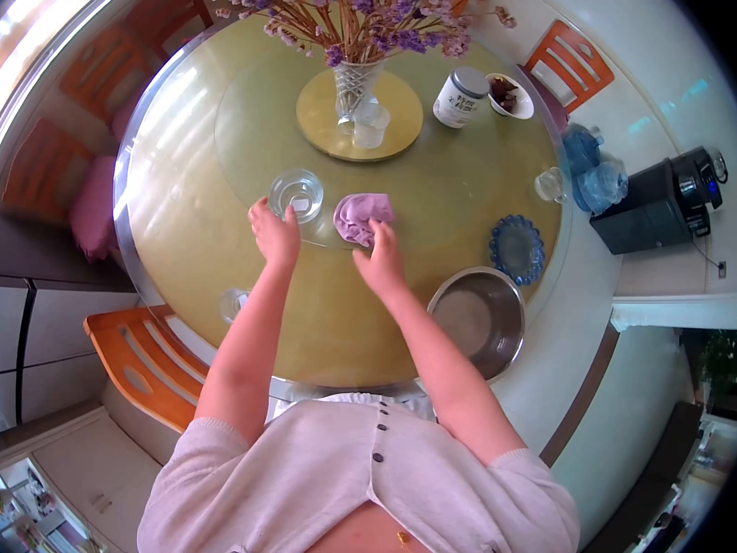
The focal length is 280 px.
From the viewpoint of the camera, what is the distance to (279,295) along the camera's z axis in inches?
15.76

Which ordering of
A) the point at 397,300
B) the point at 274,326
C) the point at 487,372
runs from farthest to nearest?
1. the point at 487,372
2. the point at 397,300
3. the point at 274,326

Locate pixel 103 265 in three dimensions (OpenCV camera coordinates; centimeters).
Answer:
(-125.7, -5.9, 91.1)

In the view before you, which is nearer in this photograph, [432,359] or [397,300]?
[432,359]

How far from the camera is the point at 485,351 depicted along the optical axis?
56.9 cm

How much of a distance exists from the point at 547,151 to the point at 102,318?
144.7 cm

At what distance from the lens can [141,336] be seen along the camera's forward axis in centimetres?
58.3

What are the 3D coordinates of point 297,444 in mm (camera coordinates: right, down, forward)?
(-69, 172, 247)

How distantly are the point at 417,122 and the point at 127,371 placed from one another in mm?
955

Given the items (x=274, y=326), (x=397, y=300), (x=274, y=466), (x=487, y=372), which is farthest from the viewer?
(x=487, y=372)

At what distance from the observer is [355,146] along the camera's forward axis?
25.40 inches

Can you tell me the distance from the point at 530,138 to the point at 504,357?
683 mm

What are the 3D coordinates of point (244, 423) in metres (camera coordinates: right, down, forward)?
(-0.137, 0.168, 0.269)

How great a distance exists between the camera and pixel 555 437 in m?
1.401

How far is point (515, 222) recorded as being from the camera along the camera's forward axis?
0.639 m

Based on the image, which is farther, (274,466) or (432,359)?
(432,359)

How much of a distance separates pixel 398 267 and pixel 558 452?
1964mm

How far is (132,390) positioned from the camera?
42.7 centimetres

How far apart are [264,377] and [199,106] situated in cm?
205.5

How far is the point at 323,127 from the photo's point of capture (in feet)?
2.009

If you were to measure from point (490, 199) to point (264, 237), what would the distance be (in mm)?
581

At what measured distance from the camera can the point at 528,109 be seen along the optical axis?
659mm
